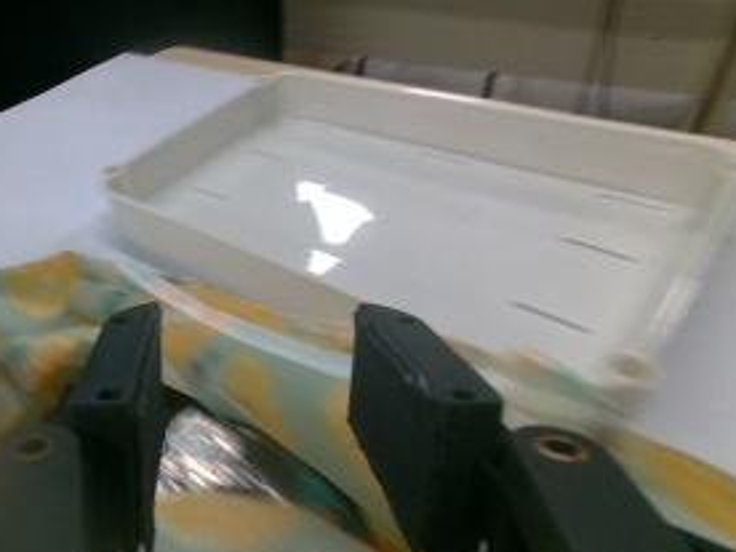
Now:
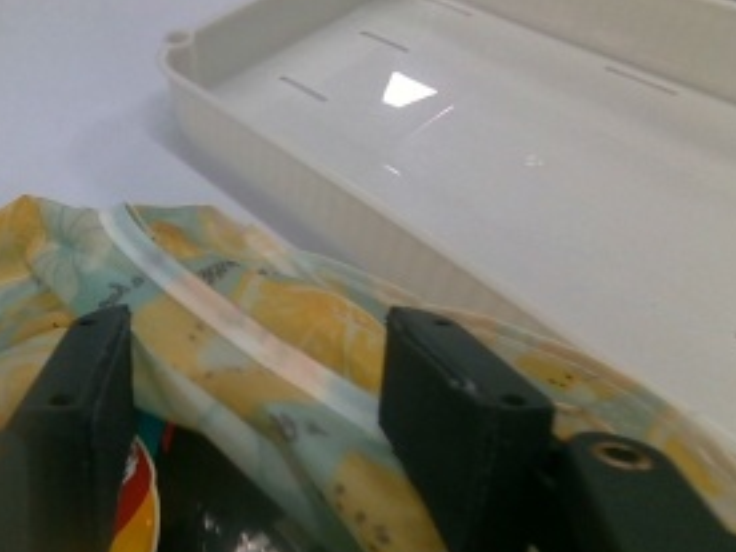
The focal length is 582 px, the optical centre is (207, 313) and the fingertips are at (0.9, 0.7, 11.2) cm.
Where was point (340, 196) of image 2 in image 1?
[256, 263]
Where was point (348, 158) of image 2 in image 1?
[251, 236]
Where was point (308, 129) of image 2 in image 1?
[220, 221]
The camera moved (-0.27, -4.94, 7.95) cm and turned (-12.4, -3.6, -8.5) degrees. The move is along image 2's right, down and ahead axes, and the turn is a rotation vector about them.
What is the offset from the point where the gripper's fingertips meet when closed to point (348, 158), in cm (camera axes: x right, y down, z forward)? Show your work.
In image 1: (251, 236)
Lens distortion: small
Corrected for the turn = (251, 236) rotated by (12.4, 3.6, 8.5) degrees = (313, 112)
Shift in y = 112 - 158 = -46 px
Pixels from centre = 112 - 313 = -201 px
Depth = (focal length × move down - pixels from centre × move ahead) / shift = (582 × (-4.94) - (-201) × 7.95) / (-46) = (-2875.08 - (-1597.95)) / (-46) = -1277.13 / (-46) = 27.8 cm
Right of the camera = (x - centre x) × depth / focal length = (348 - 207) × 27.8 / 582 = 6.7 cm
Down from the camera = (y - centre y) × depth / focal length = (158 - 313) × 27.8 / 582 = -7.4 cm
Offset = (right, down, depth) - fingertips = (6.7, -7.4, 27.8) - (0.9, 0.7, 11.2) = (5.8, -8.1, 16.6) cm
Between the fingers? no
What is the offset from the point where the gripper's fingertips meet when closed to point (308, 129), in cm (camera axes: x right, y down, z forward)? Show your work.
In image 1: (220, 221)
Lens distortion: small
Corrected for the turn = (220, 221) rotated by (12.4, 3.6, 8.5) degrees = (283, 91)
Shift in y = 91 - 129 = -38 px
Pixels from centre = 91 - 313 = -222 px
Depth = (focal length × move down - pixels from centre × move ahead) / shift = (582 × (-4.94) - (-222) × 7.95) / (-38) = (-2875.08 - (-1764.9)) / (-38) = -1110.18 / (-38) = 29.2 cm
Right of the camera = (x - centre x) × depth / focal length = (308 - 207) × 29.2 / 582 = 5.1 cm
Down from the camera = (y - centre y) × depth / focal length = (129 - 313) × 29.2 / 582 = -9.2 cm
Offset = (right, down, depth) - fingertips = (5.1, -9.2, 29.2) - (0.9, 0.7, 11.2) = (4.2, -9.9, 18.0) cm
Between the fingers? no
